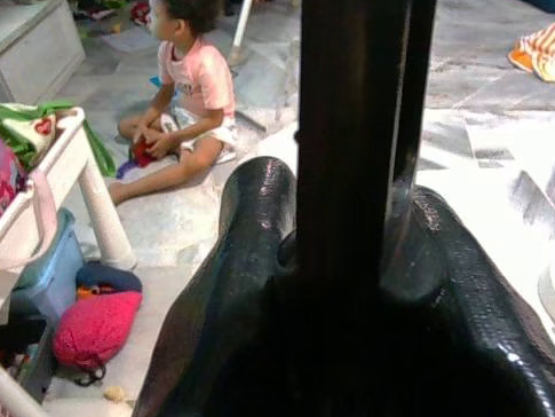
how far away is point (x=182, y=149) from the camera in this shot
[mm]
~1397 mm
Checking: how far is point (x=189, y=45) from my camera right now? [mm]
~1270 mm
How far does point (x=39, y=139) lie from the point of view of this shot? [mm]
~801 mm
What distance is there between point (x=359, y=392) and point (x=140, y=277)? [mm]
~1101 mm
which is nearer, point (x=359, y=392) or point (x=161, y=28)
point (x=359, y=392)
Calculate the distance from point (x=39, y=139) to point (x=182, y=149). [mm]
~611 mm
